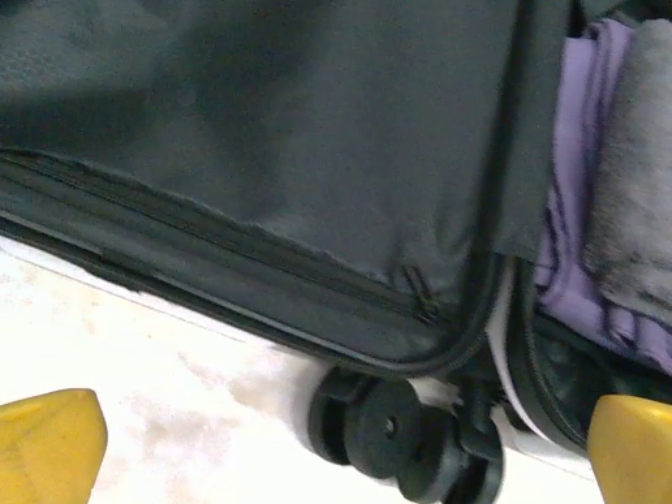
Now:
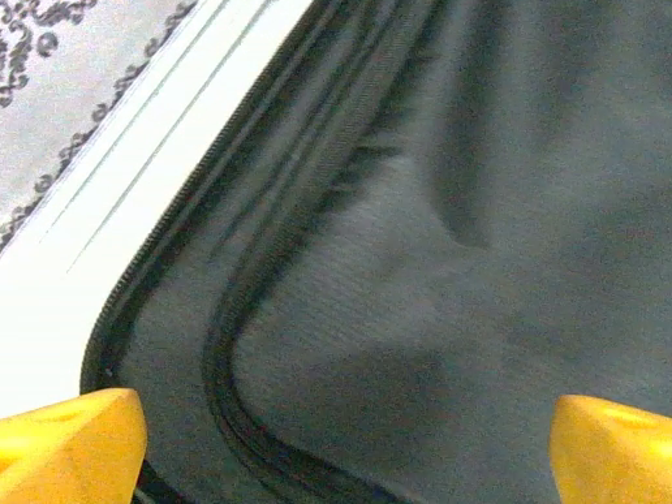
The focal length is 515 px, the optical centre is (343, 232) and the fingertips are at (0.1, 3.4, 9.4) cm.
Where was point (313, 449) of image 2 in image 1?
[24, 145]
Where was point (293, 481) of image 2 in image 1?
[5, 162]
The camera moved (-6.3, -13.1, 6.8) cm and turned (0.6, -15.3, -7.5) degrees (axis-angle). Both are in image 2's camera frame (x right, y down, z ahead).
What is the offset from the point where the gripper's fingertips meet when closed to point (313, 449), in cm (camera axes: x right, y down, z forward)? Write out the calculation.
In image 1: (24, 145)
Lens distortion: small
Without the rotation = (24, 145) rotated by (-0.6, 15.3, 7.5) degrees = (202, 132)
Disparity in y = 132 - 449 = -317 px
Pixels from centre = 132 - 232 = -100 px
Depth = (focal length × move down - pixels from centre × move ahead) / disparity = (515 × (-13.1) - (-100) × 6.8) / (-317) = (-6746.5 - (-680)) / (-317) = -6066.5 / (-317) = 19.1 cm
Right of the camera = (x - centre x) × depth / focal length = (313 - 343) × 19.1 / 515 = -1.1 cm
Down from the camera = (y - centre y) × depth / focal length = (449 - 232) × 19.1 / 515 = 8.0 cm
Offset = (right, down, depth) - fingertips = (-1.1, 8.0, 19.1) - (0.1, 3.4, 9.4) = (-1.2, 4.6, 9.7) cm
Between the fingers? no
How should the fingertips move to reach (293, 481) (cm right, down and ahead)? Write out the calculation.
In image 1: (5, 162)
Lens distortion: small
Without the rotation = (5, 162) rotated by (-0.6, 15.3, 7.5) degrees = (186, 146)
Disparity in y = 146 - 481 = -335 px
Pixels from centre = 146 - 232 = -86 px
Depth = (focal length × move down - pixels from centre × move ahead) / disparity = (515 × (-13.1) - (-86) × 6.8) / (-335) = (-6746.5 - (-584.8)) / (-335) = -6161.7 / (-335) = 18.4 cm
Right of the camera = (x - centre x) × depth / focal length = (293 - 343) × 18.4 / 515 = -1.8 cm
Down from the camera = (y - centre y) × depth / focal length = (481 - 232) × 18.4 / 515 = 8.9 cm
Offset = (right, down, depth) - fingertips = (-1.8, 8.9, 18.4) - (0.1, 3.4, 9.4) = (-1.9, 5.5, 9.0) cm
Between the fingers? no
